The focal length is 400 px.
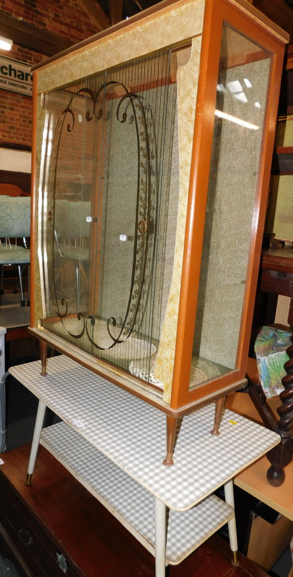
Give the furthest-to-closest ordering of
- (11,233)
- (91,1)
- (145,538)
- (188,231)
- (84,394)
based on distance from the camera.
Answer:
1. (91,1)
2. (11,233)
3. (84,394)
4. (145,538)
5. (188,231)

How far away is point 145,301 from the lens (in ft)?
3.67

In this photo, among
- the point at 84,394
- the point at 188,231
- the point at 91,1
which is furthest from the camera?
the point at 91,1

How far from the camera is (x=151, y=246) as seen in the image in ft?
3.48

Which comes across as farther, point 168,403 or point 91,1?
point 91,1

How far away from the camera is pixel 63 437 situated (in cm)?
150

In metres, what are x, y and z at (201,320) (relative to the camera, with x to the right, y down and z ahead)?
(0.15, 0.08, 1.06)

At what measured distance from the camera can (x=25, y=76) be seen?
15.7 ft

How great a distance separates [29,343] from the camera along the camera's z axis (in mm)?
3137

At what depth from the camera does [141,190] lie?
1078 millimetres

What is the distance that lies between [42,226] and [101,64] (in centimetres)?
57

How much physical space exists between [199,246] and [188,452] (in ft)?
1.79

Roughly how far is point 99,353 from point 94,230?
39 centimetres

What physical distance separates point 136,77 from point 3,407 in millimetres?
1645

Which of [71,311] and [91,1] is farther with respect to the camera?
[91,1]

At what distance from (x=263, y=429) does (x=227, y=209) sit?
66cm

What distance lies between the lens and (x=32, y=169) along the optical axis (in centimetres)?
139

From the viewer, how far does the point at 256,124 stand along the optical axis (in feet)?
3.27

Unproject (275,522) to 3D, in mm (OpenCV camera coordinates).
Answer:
(466, 847, 1441)

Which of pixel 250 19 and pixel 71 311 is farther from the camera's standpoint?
pixel 71 311

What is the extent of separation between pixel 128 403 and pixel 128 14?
5.91 metres

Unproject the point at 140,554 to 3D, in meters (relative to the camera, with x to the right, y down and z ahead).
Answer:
(-0.02, 0.83, 1.24)

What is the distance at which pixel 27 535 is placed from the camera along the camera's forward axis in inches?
56.9
